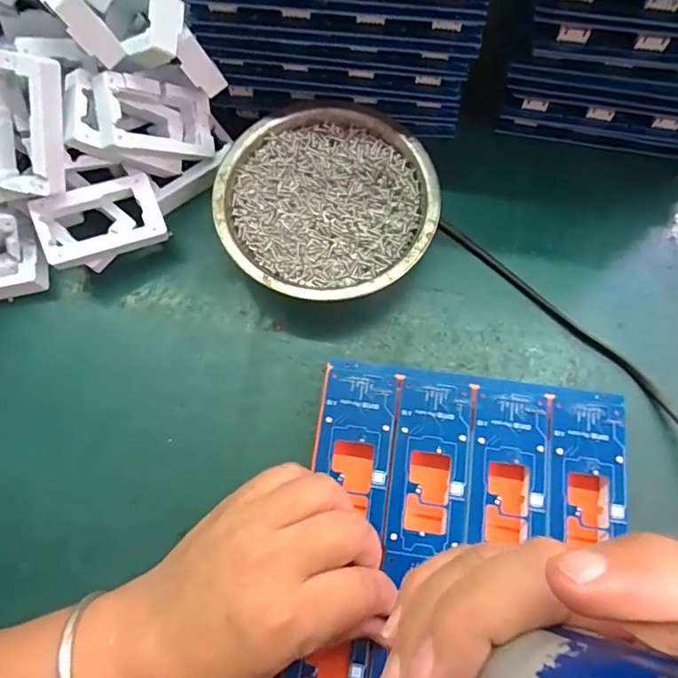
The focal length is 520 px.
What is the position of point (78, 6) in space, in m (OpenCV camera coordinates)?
(-0.124, -0.158, 0.247)

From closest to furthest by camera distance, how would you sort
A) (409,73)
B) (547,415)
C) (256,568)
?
1. (256,568)
2. (547,415)
3. (409,73)

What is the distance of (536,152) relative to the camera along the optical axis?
0.35m

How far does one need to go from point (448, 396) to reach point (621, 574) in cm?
18.8

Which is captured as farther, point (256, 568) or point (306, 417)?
point (306, 417)

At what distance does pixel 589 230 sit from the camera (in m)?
0.33

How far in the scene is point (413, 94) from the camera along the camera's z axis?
32.4 cm

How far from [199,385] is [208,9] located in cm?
21.0

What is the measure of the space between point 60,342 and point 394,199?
0.23 metres

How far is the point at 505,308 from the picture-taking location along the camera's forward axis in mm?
319

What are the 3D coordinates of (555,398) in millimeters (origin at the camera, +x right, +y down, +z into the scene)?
(119, 33, 284)

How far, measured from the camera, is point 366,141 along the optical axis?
31.9 cm

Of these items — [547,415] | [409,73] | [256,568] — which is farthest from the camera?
[409,73]

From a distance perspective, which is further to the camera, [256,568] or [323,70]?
[323,70]

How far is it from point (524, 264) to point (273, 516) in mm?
215

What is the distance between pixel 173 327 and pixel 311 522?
158 millimetres

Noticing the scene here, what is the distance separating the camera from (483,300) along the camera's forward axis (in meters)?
0.32

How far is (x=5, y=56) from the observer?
0.26m

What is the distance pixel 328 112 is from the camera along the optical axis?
320mm

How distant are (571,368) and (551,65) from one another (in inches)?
6.98

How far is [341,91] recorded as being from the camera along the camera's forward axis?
0.33 meters

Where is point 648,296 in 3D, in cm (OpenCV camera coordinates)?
(19.2, -2.6, 32.2)
